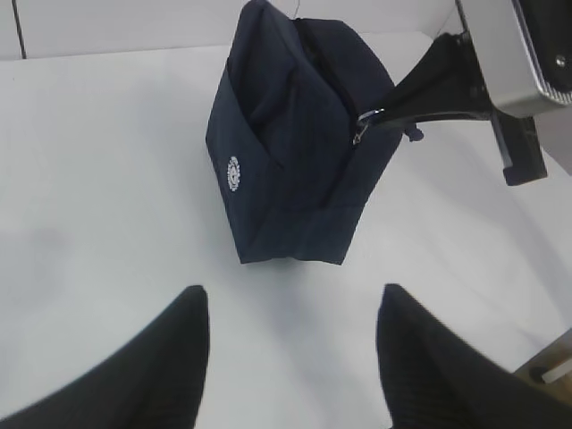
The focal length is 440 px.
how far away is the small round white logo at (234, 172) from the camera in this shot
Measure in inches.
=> 16.7 in
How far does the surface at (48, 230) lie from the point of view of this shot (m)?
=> 0.432 m
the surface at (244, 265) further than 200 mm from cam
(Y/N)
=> Y
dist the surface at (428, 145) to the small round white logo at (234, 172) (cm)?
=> 39.1 cm
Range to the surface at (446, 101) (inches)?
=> 9.8 in
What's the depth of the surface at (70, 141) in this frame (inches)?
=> 19.7 in
